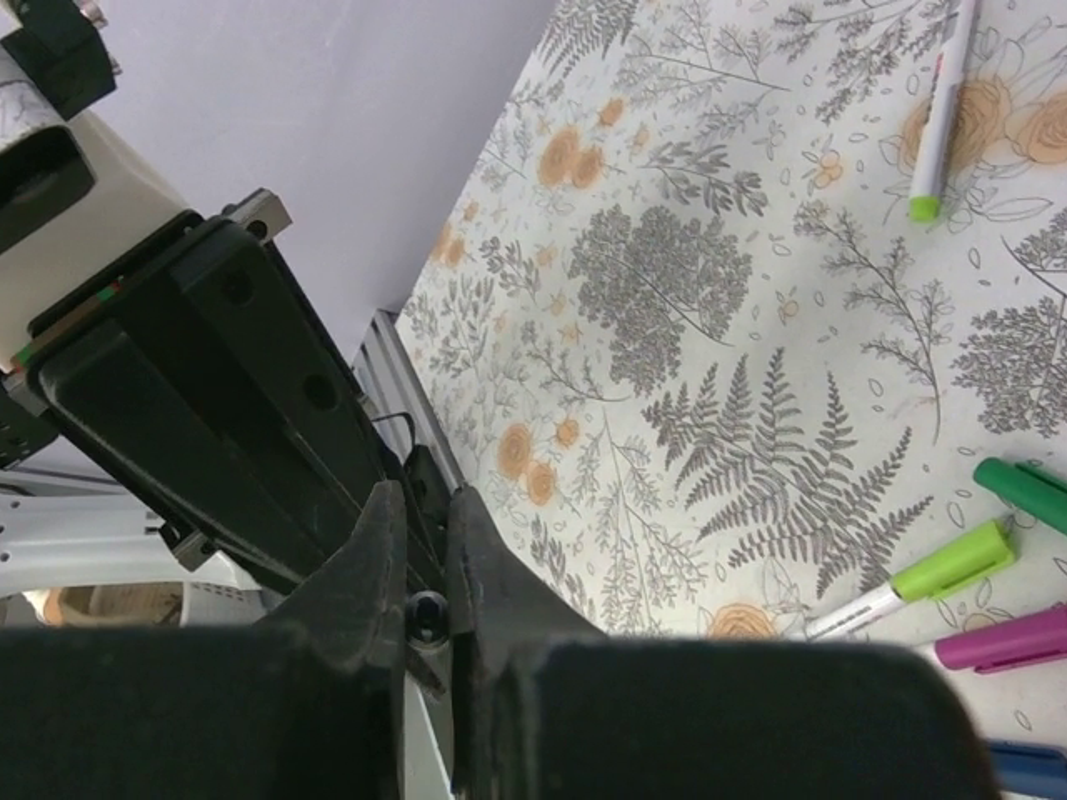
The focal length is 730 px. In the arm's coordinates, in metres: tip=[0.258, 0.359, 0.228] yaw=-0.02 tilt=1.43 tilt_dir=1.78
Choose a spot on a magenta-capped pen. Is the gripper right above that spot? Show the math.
Magenta-capped pen: pixel (1041, 637)
Where the gripper would land: (969, 589)
Error right in the image ≈ 0.018 m
Error up in the image ≈ -0.019 m
Image right, in the arm's axes = (cos(yaw), sin(yaw)) = (cos(-0.02), sin(-0.02)) = (1.000, -0.020)
Image up, in the arm's axes = (-sin(yaw), cos(yaw)) = (0.020, 1.000)
Move = error right × image right + error up × image up = 0.018 × (1.000, -0.020) + (-0.019) × (0.020, 1.000) = (0.018, -0.019) m
Target = tip + move = (0.258, 0.359) + (0.018, -0.019) = (0.276, 0.340) m
Length of the move = √(0.018² + (-0.019)²) = 0.026 m
Lined up (within 0.02 m)? 0.026 ≥ 0.02, so no
